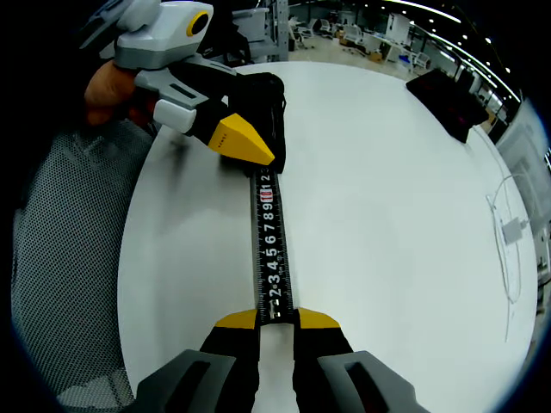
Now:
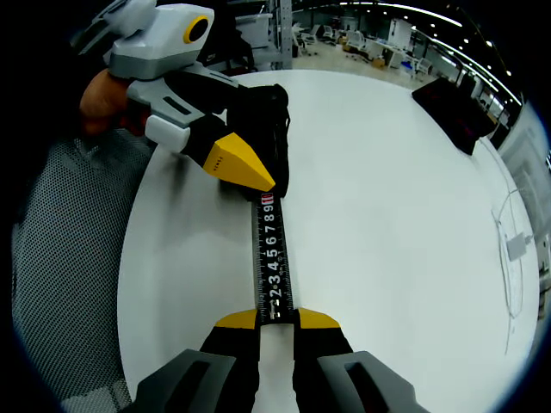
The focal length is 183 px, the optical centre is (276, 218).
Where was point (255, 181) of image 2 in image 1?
[256, 156]
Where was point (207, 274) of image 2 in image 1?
[208, 252]
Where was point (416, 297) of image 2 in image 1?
[413, 275]
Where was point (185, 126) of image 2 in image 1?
[192, 108]
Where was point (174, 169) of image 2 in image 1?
[174, 155]
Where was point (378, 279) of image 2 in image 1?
[375, 256]
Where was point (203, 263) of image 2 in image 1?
[204, 242]
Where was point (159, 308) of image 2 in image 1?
[159, 289]
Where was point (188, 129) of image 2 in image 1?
[194, 110]
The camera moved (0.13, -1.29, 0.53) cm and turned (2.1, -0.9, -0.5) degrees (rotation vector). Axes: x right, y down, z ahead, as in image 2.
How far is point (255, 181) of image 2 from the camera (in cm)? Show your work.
Match in image 1: (256, 156)
Lens distortion: small
Corrected for the turn = (256, 156) rotated by (-2.1, 0.9, 0.5) degrees = (260, 163)
Shift in y = 163 − 181 = -18 px
Pixels from centre = 163 − 218 = -55 px
Depth = (focal length × move down − pixels from centre × move ahead) ÷ shift = (183 × (-1.29) − (-55) × 0.53) ÷ (-18) = (-236.07 − (-29.15)) ÷ (-18) = -206.92 ÷ (-18) = 11.5 cm
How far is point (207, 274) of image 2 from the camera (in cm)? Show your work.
Match in image 1: (208, 252)
Lens distortion: too large to triangulate
Estimated depth ≈ 14.0 cm
